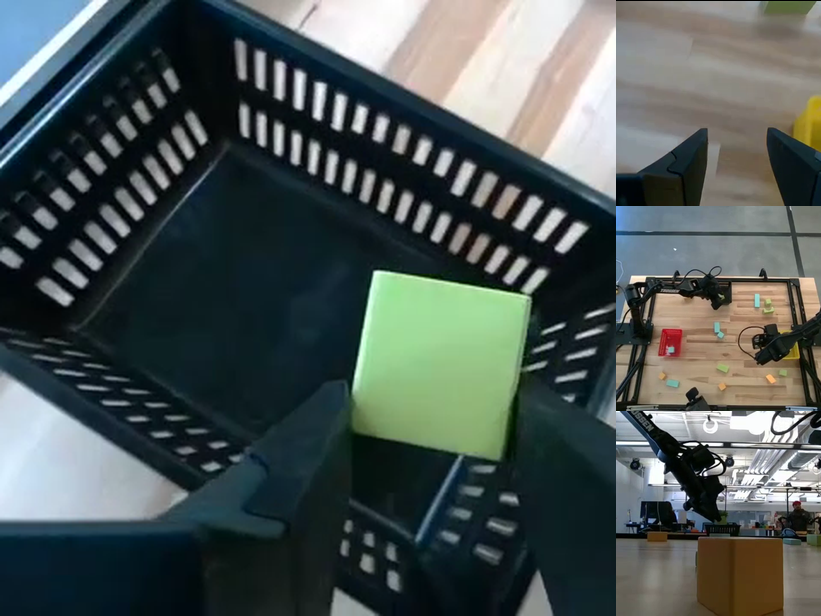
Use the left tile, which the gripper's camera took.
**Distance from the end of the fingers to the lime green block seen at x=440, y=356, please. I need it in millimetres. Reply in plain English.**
The lime green block seen at x=440, y=356 lies roughly 16 millimetres from the fingertips.

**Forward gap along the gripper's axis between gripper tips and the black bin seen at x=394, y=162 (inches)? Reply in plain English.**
The gripper's remaining advance to be level with the black bin seen at x=394, y=162 is 2.9 inches.

